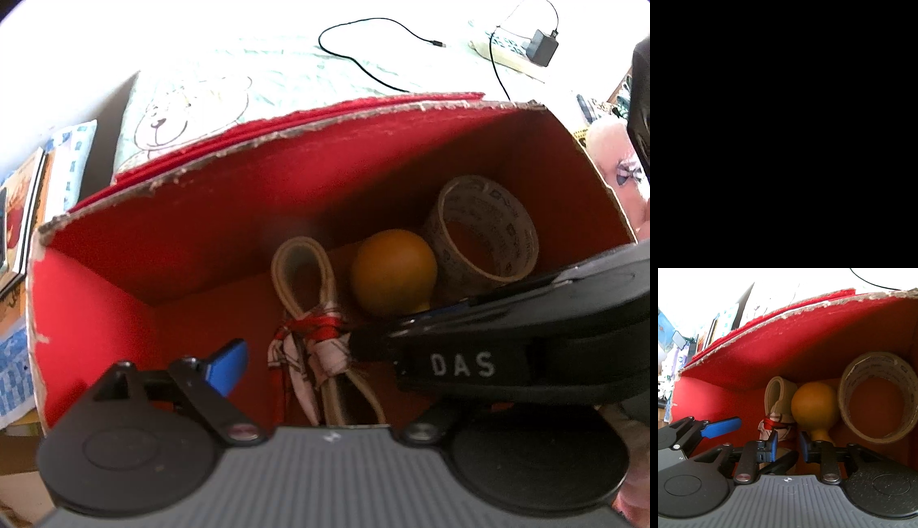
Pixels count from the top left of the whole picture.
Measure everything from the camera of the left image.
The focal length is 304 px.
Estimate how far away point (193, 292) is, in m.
0.206
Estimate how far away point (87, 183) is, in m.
0.298
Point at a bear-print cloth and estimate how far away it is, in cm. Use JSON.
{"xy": [195, 110], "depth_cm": 28.9}
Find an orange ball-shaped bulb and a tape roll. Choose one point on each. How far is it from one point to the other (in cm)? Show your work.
Orange ball-shaped bulb: at (392, 270), depth ~ 16.7 cm
Tape roll: at (486, 232), depth ~ 22.5 cm
Offset across the image ~ 9.7 cm
Depth offset = 22.5 - 16.7 = 5.8 cm
Distance = sqrt(offset across the image**2 + depth offset**2) = sqrt(9.7**2 + 5.8**2) = 11.3 cm
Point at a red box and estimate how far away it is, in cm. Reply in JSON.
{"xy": [101, 325], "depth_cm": 12.6}
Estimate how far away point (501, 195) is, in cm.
19.4
